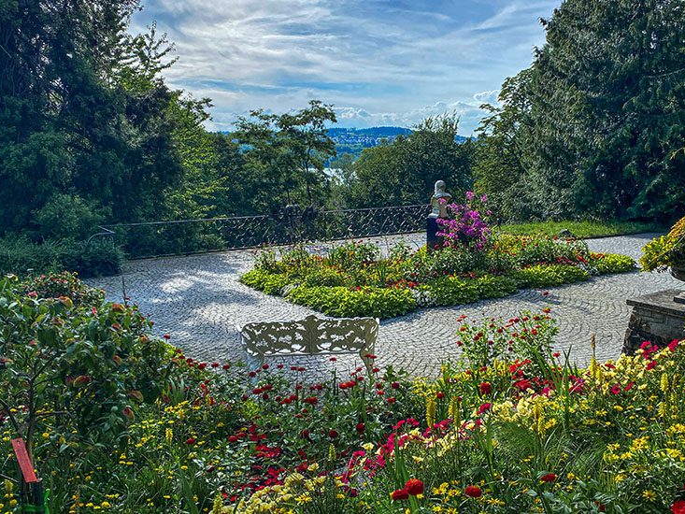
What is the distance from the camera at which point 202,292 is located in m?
9.65

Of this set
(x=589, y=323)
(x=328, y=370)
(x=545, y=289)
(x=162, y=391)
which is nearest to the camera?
(x=162, y=391)

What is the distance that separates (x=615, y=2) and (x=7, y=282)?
19889mm

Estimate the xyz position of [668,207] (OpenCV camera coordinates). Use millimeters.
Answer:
(10268, -1545, 16721)

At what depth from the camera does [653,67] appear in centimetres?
1687

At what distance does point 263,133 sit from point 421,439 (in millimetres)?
22883

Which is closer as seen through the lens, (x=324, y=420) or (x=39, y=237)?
(x=324, y=420)

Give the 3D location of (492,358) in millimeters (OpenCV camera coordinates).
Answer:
(1364, 924, 4861)

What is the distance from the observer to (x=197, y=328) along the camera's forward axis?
7451 millimetres

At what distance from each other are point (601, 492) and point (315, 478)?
1250 mm

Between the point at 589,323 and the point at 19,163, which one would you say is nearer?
the point at 589,323

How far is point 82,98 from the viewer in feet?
45.5

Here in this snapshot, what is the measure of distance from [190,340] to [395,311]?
2.87 meters

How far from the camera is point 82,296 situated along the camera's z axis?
21.2 feet

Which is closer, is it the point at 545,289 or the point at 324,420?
the point at 324,420

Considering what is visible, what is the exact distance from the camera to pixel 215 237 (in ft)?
52.4

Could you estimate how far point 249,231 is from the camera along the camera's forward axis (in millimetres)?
16625

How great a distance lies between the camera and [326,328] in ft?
16.7

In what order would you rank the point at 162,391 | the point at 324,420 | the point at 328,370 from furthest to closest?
1. the point at 328,370
2. the point at 324,420
3. the point at 162,391

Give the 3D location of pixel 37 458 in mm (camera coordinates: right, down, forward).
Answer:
(-1813, 1199, 3201)

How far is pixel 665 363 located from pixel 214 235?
1404 centimetres

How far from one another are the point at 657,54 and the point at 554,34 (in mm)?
4023

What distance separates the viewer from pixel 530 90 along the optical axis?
2106 cm
